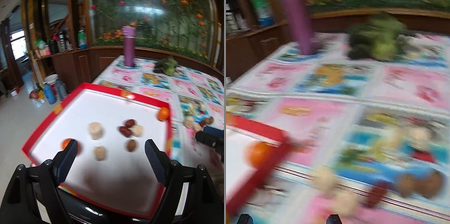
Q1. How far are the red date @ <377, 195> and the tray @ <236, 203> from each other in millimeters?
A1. 130 mm

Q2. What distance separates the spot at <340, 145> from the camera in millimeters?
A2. 241 mm

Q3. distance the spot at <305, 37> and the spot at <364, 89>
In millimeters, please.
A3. 260 mm

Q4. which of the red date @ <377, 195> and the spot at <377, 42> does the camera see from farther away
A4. the spot at <377, 42>

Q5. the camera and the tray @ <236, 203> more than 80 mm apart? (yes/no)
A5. yes

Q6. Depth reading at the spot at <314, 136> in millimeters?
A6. 260 mm

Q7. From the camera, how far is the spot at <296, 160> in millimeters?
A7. 229 mm

